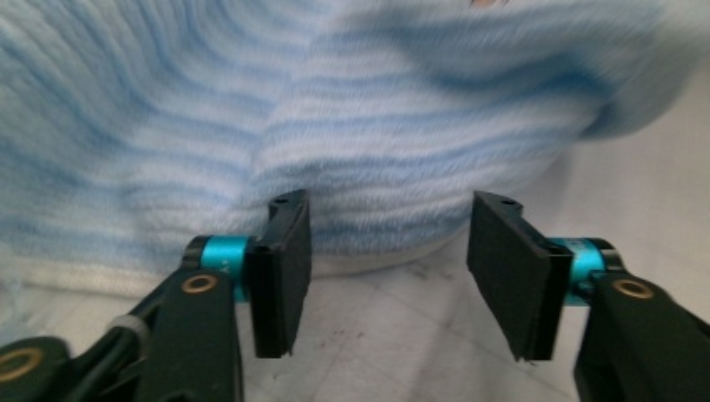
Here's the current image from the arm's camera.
What's the depth to pixel (288, 330) (mm)? No need to be exact. Return JSON. -> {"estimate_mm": 77}
Would the towel located at (335, 108) be more than 70 mm from the camera in this shot? Return JSON. -> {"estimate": true}
Which object has the greater depth, pixel (536, 175) or pixel (612, 56)? Return JSON. -> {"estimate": "pixel (536, 175)"}
